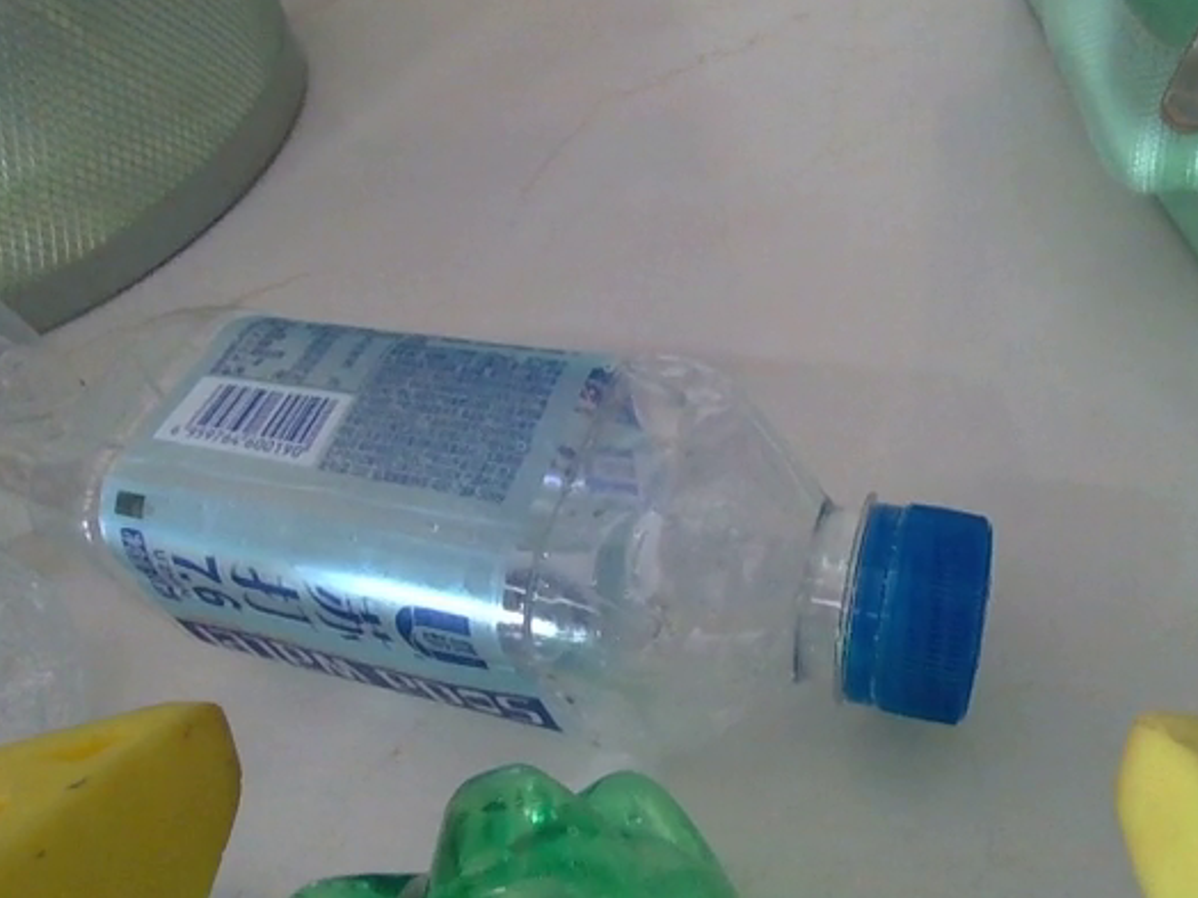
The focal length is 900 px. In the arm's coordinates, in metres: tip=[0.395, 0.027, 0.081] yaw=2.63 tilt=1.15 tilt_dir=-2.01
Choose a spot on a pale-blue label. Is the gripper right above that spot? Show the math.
Pale-blue label: pixel (337, 494)
Spot straight below the gripper: (708, 822)
Offset right in the picture ≈ -0.054 m
Offset up in the picture ≈ 0.044 m
Picture right, in the arm's axes = (cos(yaw), sin(yaw)) = (cos(2.63), sin(2.63)) = (-0.872, 0.490)
Picture up, in the arm's axes = (-sin(yaw), cos(yaw)) = (-0.490, -0.872)
Move = offset right · picture right + offset up · picture up = -0.054 · (-0.872, 0.490) + 0.044 · (-0.490, -0.872) = (0.026, -0.065) m
Target = tip + move = (0.395, 0.027) + (0.026, -0.065) = (0.421, -0.038) m
Distance to move = √(0.026² + (-0.065)²) = 0.070 m
Lined up (within 0.02 m)? 0.070 ≥ 0.02, so no
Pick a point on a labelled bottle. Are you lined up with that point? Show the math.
Labelled bottle: pixel (581, 544)
Spot straight below the gripper: (708, 822)
Offset right in the picture ≈ -0.015 m
Offset up in the picture ≈ 0.034 m
Picture right, in the arm's axes = (cos(yaw), sin(yaw)) = (cos(2.63), sin(2.63)) = (-0.872, 0.490)
Picture up, in the arm's axes = (-sin(yaw), cos(yaw)) = (-0.490, -0.872)
Move = offset right · picture right + offset up · picture up = -0.015 · (-0.872, 0.490) + 0.034 · (-0.490, -0.872) = (-0.004, -0.037) m
Target = tip + move = (0.395, 0.027) + (-0.004, -0.037) = (0.391, -0.010) m
Distance to move = √((-0.004)² + (-0.037)²) = 0.037 m
Lined up (within 0.02 m)? 0.037 ≥ 0.02, so no
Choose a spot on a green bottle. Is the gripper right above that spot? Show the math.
Green bottle: pixel (556, 883)
Spot straight below the gripper: (708, 822)
Offset right in the picture ≈ -0.015 m
Offset up in the picture ≈ -0.010 m
Picture right, in the arm's axes = (cos(yaw), sin(yaw)) = (cos(2.63), sin(2.63)) = (-0.872, 0.490)
Picture up, in the arm's axes = (-sin(yaw), cos(yaw)) = (-0.490, -0.872)
Move = offset right · picture right + offset up · picture up = -0.015 · (-0.872, 0.490) + (-0.010) · (-0.490, -0.872) = (0.018, 0.001) m
Target = tip + move = (0.395, 0.027) + (0.018, 0.001) = (0.413, 0.028) m
Distance to move = √(0.018² + 0.001²) = 0.018 m
Lined up (within 0.02 m)? 0.018 < 0.02, so yes
